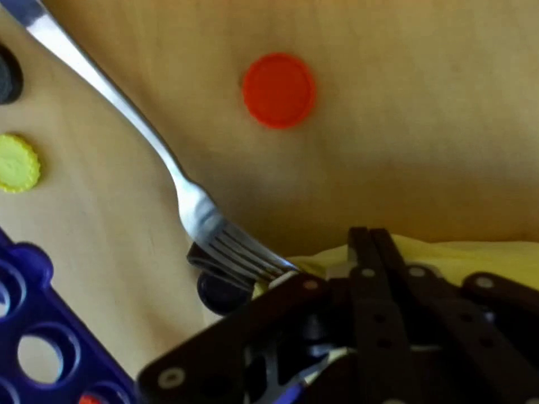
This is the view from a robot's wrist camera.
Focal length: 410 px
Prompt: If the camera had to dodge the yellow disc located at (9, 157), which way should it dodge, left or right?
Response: right

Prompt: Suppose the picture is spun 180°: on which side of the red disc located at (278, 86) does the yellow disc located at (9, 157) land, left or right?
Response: right

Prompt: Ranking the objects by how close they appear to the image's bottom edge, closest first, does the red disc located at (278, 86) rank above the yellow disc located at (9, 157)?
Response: no

